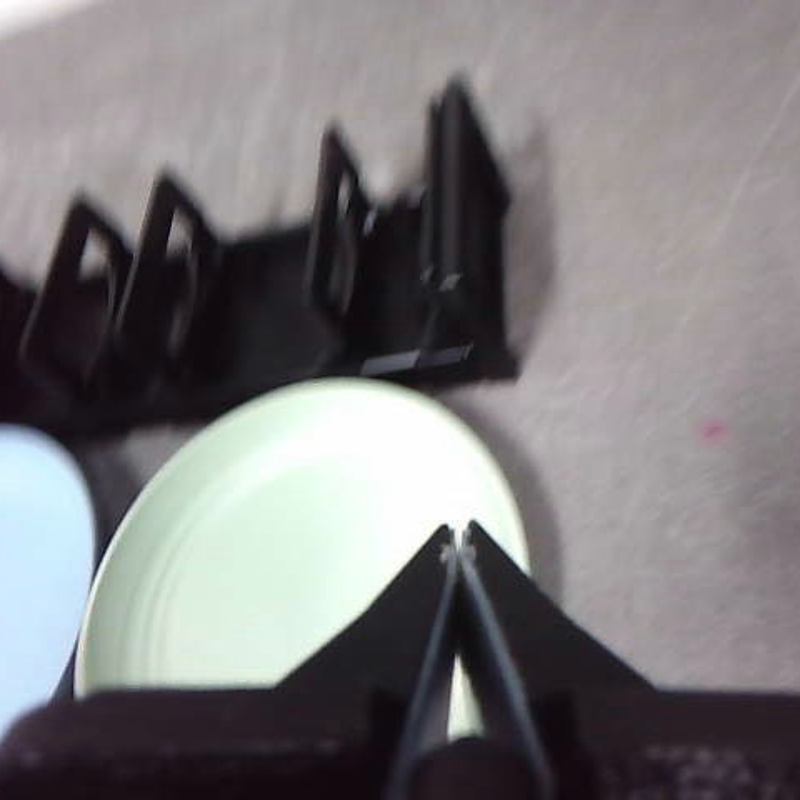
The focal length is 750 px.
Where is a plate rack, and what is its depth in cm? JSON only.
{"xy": [445, 217], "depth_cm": 30.2}
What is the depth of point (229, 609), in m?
0.342
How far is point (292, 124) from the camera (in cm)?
49.2
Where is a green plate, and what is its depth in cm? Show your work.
Position in the image: (299, 534)
Edge pixels: (84, 619), (486, 445)
Size in the image = sqrt((486 - 84)^2 + (619 - 445)^2) = 438 px
True size ≈ 19.3 cm
Distance from the camera = focal length * true size / size in the image = 750 * 19.3 / 438 = 33.0 cm
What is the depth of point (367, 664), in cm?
8.3
